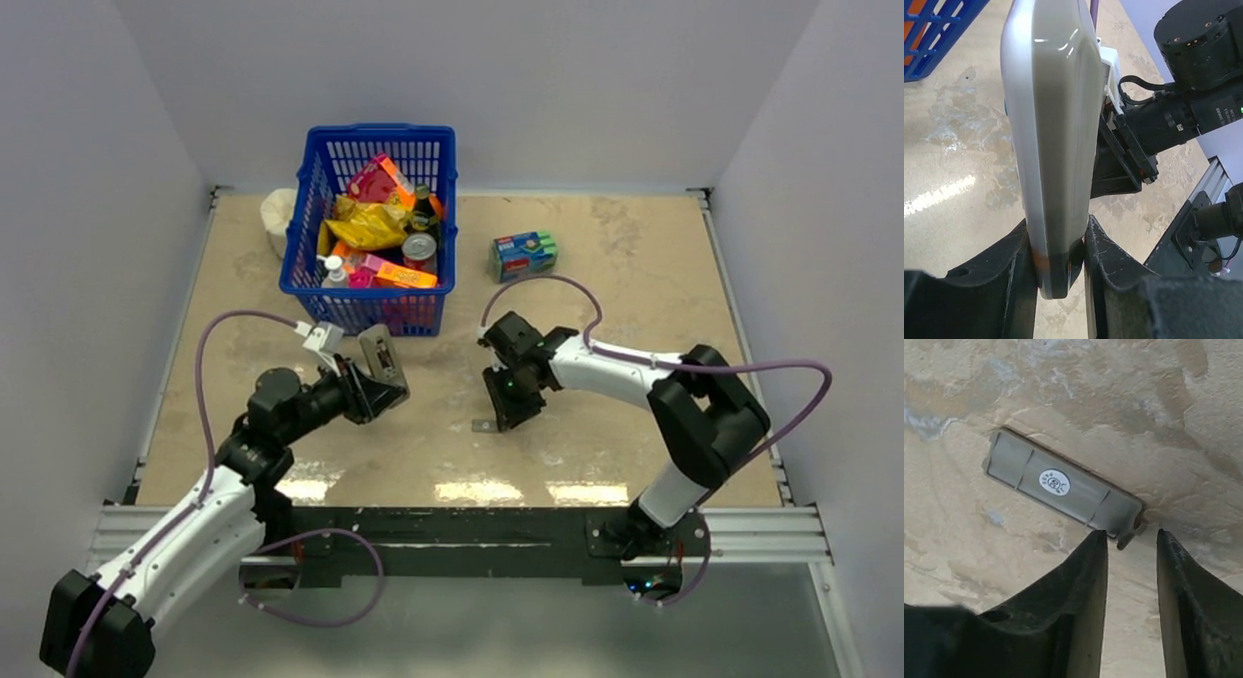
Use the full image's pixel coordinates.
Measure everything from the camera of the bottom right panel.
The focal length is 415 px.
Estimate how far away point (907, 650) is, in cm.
3.3
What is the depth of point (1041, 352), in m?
0.117
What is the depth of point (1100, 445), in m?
0.134
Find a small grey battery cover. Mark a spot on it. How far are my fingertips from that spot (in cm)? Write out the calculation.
Where the fingertips would meet: at (1130, 540), depth ~ 14.9 cm
Small grey battery cover: at (1062, 484), depth ~ 14.7 cm
Ahead = object depth - fingertip depth = 14.7 - 14.9 = -0.2 cm
Right of the fingertips ~ -2.4 cm
Down from the fingertips ~ -2.0 cm
Total distance = sqrt(ahead**2 + right**2 + down**2) = sqrt((-0.2)**2 + (-2.4)**2 + (-2.0)**2) = 3.1 cm
